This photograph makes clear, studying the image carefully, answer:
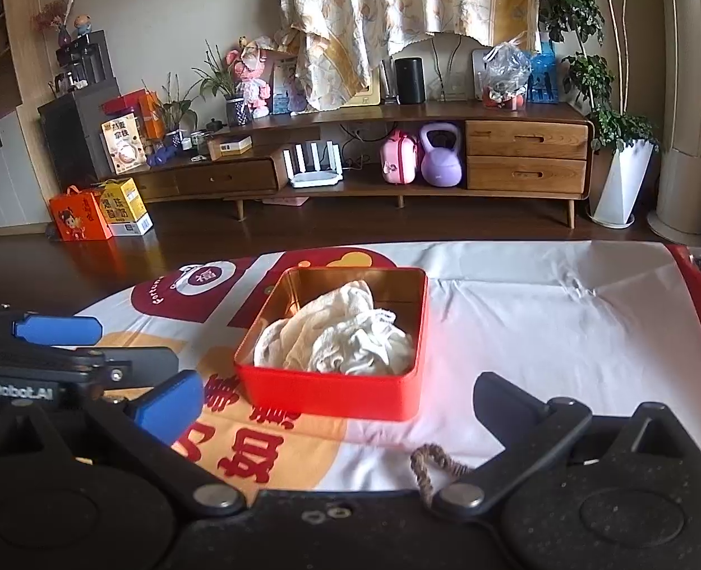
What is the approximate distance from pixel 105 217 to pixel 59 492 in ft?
8.204

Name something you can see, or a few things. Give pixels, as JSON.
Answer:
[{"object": "short brown braided cord", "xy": [420, 460]}]

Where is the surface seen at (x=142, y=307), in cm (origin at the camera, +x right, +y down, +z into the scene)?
(-33.6, 3.7, 61.6)

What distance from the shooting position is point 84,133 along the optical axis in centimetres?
193.3

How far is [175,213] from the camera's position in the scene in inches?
89.00

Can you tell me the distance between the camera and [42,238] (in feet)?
8.037

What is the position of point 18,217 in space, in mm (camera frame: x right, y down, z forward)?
(-2689, -536, 2568)

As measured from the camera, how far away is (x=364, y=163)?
6.567 ft

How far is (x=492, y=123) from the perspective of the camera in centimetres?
145.7

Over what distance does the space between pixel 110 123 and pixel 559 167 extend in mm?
2255

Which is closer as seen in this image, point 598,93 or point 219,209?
point 598,93

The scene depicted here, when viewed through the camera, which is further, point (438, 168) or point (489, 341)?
point (438, 168)

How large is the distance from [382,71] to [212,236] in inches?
44.15

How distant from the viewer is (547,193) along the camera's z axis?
60.97 inches

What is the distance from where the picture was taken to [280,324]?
1.627ft

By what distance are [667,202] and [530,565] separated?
196.5cm

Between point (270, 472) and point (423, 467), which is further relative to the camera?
point (270, 472)

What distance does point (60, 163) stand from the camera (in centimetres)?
212.7
